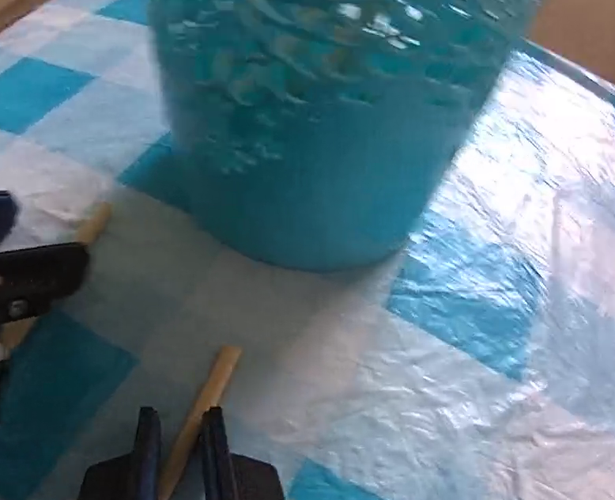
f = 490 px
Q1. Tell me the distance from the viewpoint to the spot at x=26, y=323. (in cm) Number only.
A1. 13.0

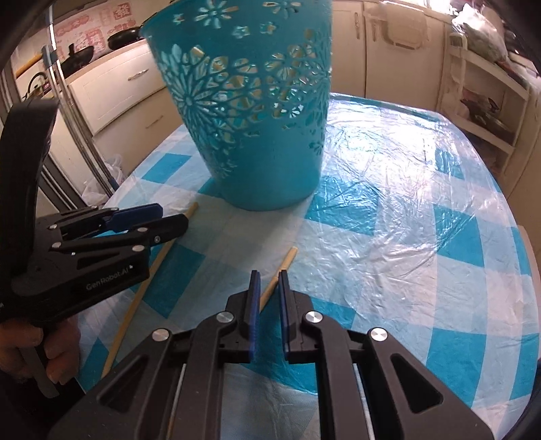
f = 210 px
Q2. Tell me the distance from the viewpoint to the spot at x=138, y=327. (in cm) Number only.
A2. 11.7

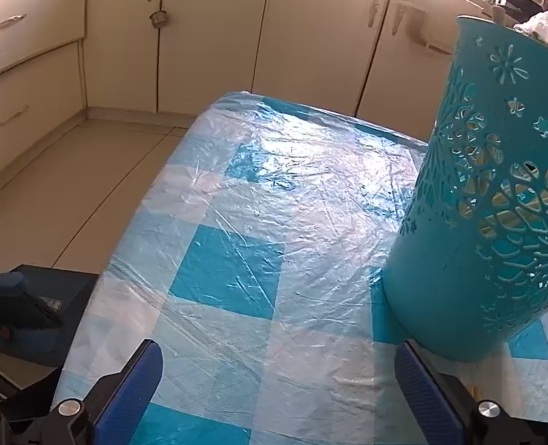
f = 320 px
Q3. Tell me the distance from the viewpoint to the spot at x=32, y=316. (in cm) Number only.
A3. 36.2

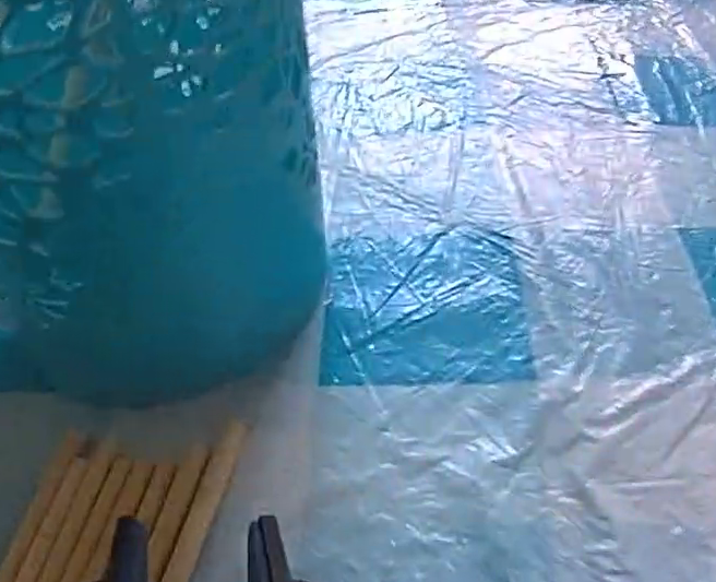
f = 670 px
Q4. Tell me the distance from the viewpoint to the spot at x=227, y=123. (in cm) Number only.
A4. 12.5

